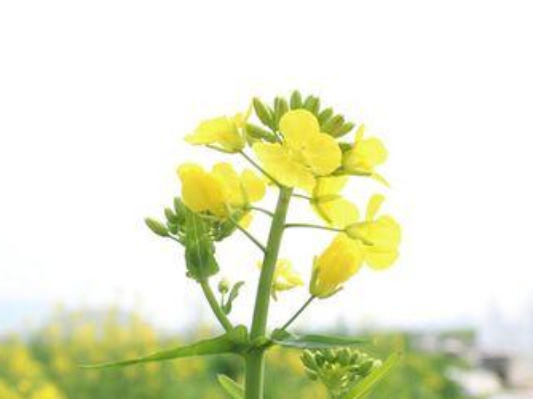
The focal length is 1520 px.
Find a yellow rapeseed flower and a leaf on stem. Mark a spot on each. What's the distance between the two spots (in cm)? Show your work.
Yellow rapeseed flower: pixel (219, 189), depth ≈ 32.6 cm
Leaf on stem: pixel (190, 350), depth ≈ 30.8 cm
Difference across the image ≈ 3.4 cm
Depth difference = 32.6 − 30.8 = 1.8 cm
Total distance = √(difference across the image² + depth difference²) = √(3.4² + 1.8²) = 3.8 cm
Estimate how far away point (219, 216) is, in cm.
32.8
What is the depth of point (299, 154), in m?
0.318
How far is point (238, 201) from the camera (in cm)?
33.4
